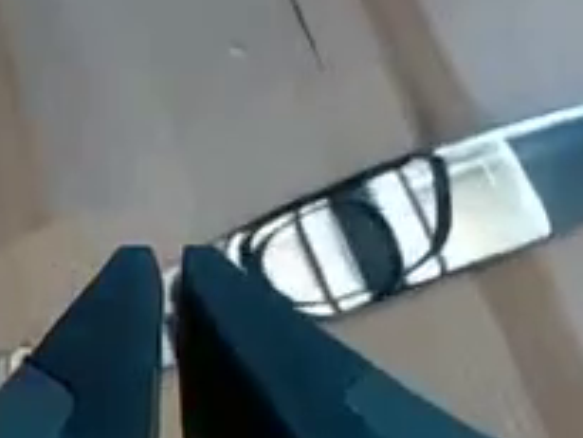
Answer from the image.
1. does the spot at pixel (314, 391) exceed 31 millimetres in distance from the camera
yes
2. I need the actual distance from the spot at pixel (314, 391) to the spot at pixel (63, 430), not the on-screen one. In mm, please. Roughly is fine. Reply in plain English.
I get 20 millimetres.
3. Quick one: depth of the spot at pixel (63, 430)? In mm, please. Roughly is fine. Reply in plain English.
I'd say 63 millimetres.
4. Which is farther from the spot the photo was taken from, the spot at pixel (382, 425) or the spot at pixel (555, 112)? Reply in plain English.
That's the spot at pixel (555, 112).
